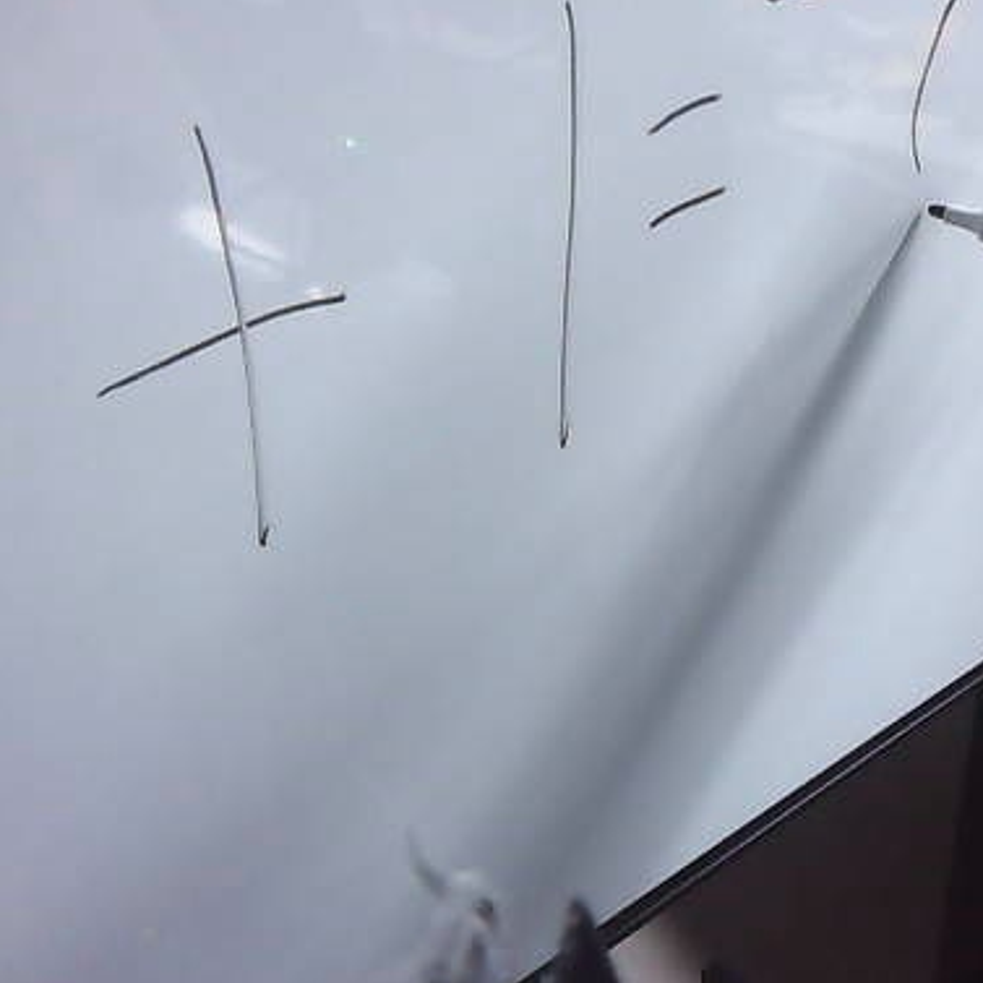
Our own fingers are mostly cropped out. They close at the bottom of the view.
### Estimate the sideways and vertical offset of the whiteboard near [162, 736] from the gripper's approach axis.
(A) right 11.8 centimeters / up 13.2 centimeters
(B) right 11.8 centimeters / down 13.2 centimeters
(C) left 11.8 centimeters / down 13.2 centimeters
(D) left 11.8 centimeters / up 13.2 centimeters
C

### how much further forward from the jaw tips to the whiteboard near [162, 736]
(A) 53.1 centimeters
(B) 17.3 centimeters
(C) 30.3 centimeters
B

